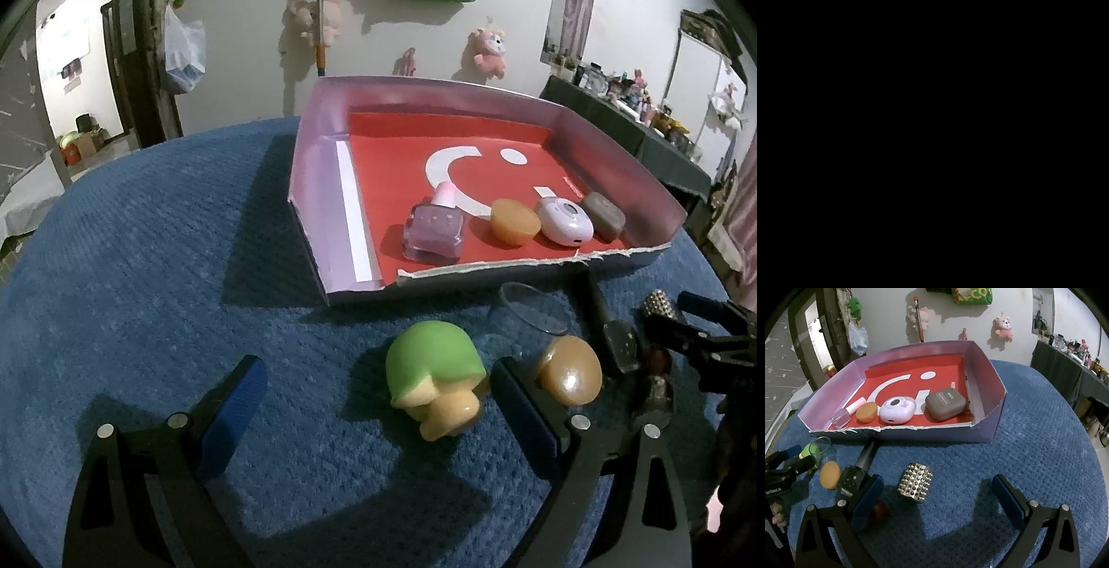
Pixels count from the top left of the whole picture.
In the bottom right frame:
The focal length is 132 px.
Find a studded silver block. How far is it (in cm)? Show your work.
Position in the image: (915, 483)
Edges: (901, 476), (929, 487)
Size in the image = √((929 - 901)² + (487 - 476)²) = 30 px
Real size ≈ 2.5 cm
Depth = focal length × real size / size in the image = 132 × 2.5 / 30 = 11.0 cm
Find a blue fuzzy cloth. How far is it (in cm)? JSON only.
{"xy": [1034, 456], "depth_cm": 12.4}
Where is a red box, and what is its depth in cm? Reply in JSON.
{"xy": [982, 358], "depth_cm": 16.1}
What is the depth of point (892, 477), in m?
0.130
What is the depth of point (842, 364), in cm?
54.7
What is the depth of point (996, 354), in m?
1.030
